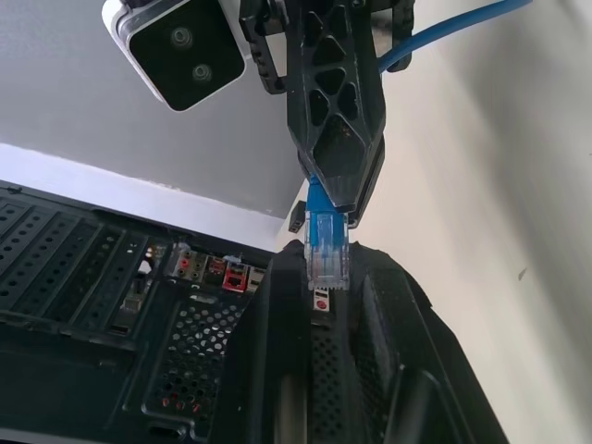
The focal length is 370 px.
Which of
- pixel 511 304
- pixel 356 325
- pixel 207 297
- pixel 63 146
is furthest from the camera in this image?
pixel 63 146

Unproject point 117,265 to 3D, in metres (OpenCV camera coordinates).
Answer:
(-0.141, 0.033, 0.285)

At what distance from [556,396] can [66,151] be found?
954mm

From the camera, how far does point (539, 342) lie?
0.488ft

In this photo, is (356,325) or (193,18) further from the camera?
(193,18)

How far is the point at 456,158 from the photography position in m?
0.243

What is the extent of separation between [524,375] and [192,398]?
0.183 meters

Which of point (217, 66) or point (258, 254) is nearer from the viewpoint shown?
point (217, 66)

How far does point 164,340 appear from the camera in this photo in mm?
248

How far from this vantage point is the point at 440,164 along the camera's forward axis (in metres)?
0.259

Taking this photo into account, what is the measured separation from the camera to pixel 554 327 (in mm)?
145

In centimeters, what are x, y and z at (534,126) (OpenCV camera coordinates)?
(12.2, -5.0, 18.6)

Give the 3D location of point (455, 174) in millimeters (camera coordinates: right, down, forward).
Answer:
(104, -32, 240)

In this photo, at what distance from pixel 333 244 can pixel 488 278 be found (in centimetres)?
13.4

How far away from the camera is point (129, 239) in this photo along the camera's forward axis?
0.310 metres

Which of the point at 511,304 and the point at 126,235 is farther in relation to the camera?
the point at 126,235

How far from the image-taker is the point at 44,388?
0.205m

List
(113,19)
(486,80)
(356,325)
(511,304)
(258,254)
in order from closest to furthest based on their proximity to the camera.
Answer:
(356,325), (113,19), (511,304), (486,80), (258,254)

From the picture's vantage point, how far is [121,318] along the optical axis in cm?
25.1

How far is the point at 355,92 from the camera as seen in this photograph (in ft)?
0.290

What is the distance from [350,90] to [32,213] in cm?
32.0

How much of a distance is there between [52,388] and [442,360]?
230 millimetres

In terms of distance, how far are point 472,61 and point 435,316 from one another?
0.827 feet
